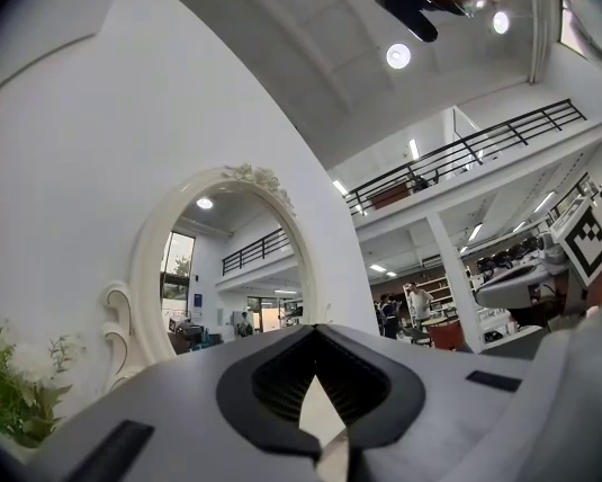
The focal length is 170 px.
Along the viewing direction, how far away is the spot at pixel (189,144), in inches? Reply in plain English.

Along the camera's viewing axis, the spot at pixel (189,144) is 14.9 inches out.

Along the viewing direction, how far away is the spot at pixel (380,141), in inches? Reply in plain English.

Along the camera's viewing axis, the spot at pixel (380,141) is 157.6 inches out.

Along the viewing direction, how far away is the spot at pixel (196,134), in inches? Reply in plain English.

Along the camera's viewing axis, the spot at pixel (196,134) is 15.9 inches out.

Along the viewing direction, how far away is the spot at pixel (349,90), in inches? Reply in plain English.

Along the camera's viewing axis, the spot at pixel (349,90) is 127.2 inches out.

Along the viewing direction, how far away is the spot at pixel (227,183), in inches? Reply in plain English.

Along the camera's viewing axis, the spot at pixel (227,183) is 17.2 inches out.

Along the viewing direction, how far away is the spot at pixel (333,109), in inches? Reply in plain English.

Along the camera's viewing axis, the spot at pixel (333,109) is 144.2 inches out.

